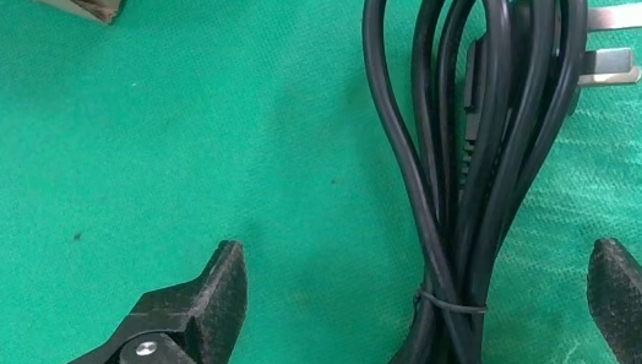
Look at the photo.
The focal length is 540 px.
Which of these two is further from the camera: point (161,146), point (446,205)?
point (161,146)
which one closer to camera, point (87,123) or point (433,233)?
point (433,233)
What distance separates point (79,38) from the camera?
205 mm
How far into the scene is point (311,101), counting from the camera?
180 mm
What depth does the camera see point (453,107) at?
151 mm
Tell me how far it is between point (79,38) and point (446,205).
145 mm
